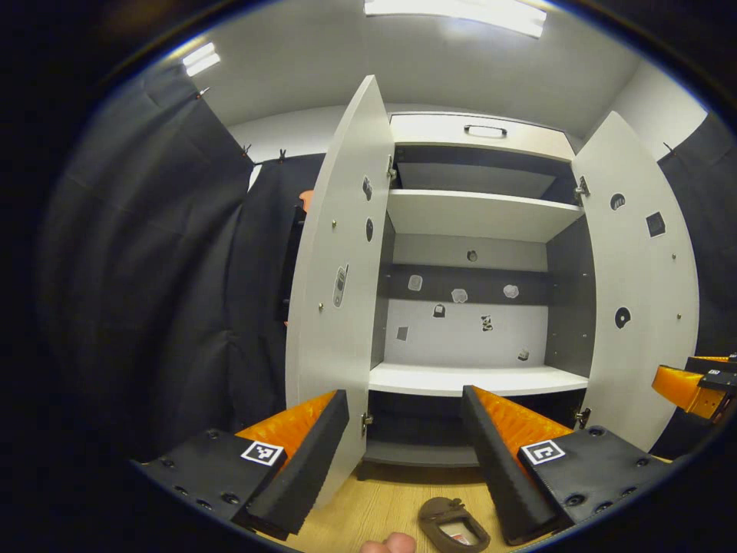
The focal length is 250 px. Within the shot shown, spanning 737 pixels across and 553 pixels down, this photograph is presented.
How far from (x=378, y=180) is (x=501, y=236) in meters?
0.424

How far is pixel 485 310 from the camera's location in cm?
62.8

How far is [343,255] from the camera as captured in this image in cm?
30.7

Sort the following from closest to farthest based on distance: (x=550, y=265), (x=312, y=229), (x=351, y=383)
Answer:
(x=312, y=229)
(x=351, y=383)
(x=550, y=265)

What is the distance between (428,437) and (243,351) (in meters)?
0.888

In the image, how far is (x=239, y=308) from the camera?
3.349 feet

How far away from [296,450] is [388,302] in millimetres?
600

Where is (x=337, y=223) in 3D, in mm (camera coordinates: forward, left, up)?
(284, 38, 70)

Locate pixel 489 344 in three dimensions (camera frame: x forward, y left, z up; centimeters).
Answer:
(61.4, -33.9, -22.2)

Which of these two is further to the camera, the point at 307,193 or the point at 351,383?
the point at 307,193

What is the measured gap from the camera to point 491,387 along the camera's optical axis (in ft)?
1.294

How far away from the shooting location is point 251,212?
117.5 cm

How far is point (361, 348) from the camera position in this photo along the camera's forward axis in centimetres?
38.6

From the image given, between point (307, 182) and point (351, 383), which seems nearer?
point (351, 383)

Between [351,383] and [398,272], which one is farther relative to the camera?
[398,272]

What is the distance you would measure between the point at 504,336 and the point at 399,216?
0.492 meters

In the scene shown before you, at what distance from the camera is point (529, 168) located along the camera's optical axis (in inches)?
21.40

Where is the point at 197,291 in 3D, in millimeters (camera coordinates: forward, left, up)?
(852, 724, -66)

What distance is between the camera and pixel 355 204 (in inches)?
13.28

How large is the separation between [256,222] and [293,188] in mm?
311

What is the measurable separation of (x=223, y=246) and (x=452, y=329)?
103.8 centimetres

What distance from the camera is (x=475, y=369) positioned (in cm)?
58.1

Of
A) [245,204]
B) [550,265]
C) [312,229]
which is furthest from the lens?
[245,204]
